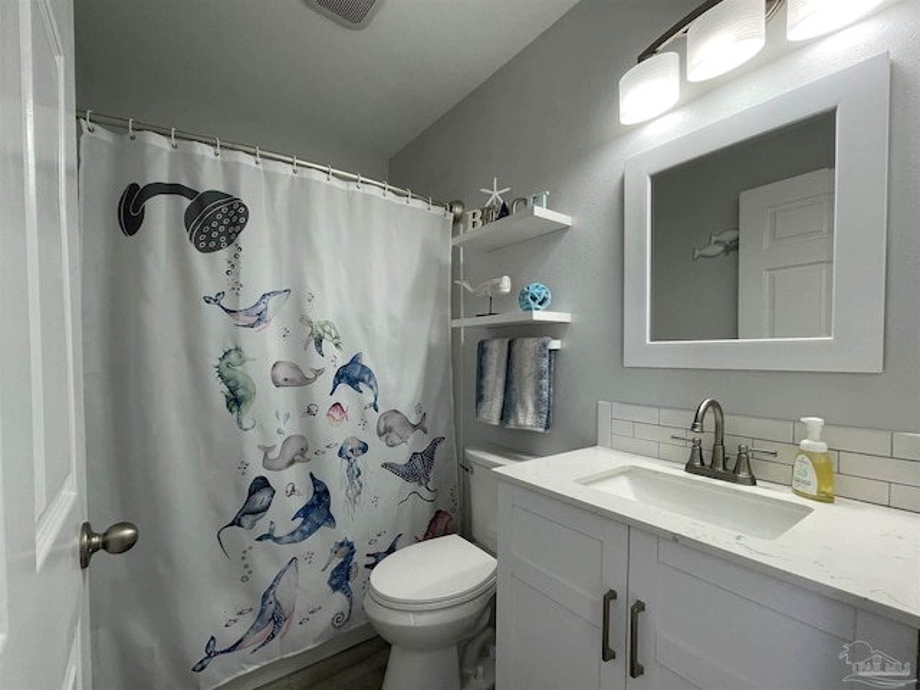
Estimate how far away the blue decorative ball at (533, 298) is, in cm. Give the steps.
Edge pixels: (518, 296), (552, 296)
Real span ≈ 12.0 cm
Apparent span = 552 - 518 = 34 px
Focal length ≈ 400 px
Depth = focal length * real span / apparent span = 400 * 12.0 / 34 = 141.2 cm
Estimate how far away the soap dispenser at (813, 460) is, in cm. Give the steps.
Edge pixels: (814, 416), (814, 500)
Real span ≈ 17.8 cm
Apparent span = 500 - 416 = 84 px
Depth = focal length * real span / apparent span = 400 * 17.8 / 84 = 84.8 cm
